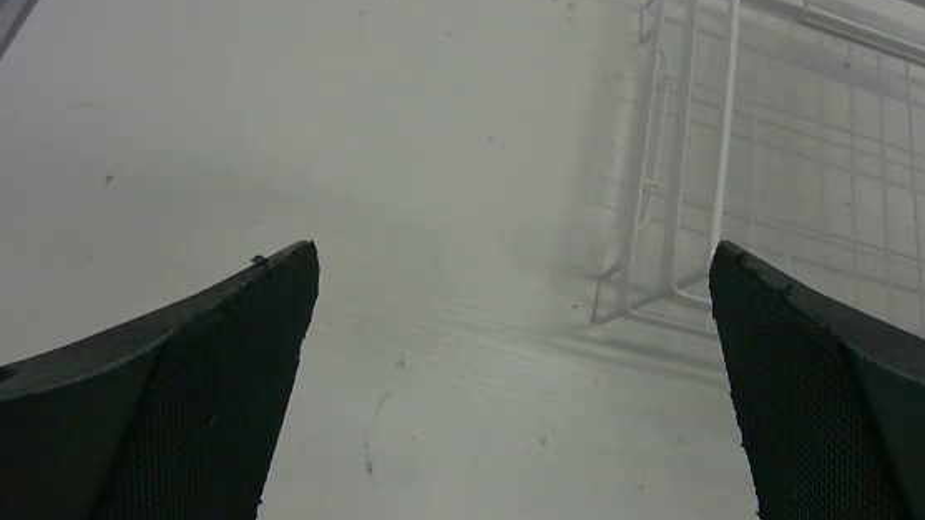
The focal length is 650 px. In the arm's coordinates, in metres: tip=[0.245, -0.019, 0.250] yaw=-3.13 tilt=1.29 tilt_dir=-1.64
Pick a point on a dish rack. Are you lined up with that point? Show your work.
Dish rack: pixel (832, 143)
Where the gripper would land if it went straight down: (407, 401)
Error right in the picture ~ 0.317 m
Error up in the picture ~ 0.202 m
Picture right, in the arm's axes = (cos(yaw), sin(yaw)) = (cos(-3.13), sin(-3.13)) = (-1.000, -0.012)
Picture up, in the arm's axes = (-sin(yaw), cos(yaw)) = (0.012, -1.000)
Move = error right * picture right + error up * picture up = 0.317 * (-1.000, -0.012) + 0.202 * (0.012, -1.000) = (-0.315, -0.206) m
New position = tip + move = (0.245, -0.019) + (-0.315, -0.206) = (-0.070, -0.225) m
Length of the move = sqrt((-0.315)**2 + (-0.206)**2) = 0.376 m
Lined up (within 0.02 m)? 0.376 >= 0.02, so no
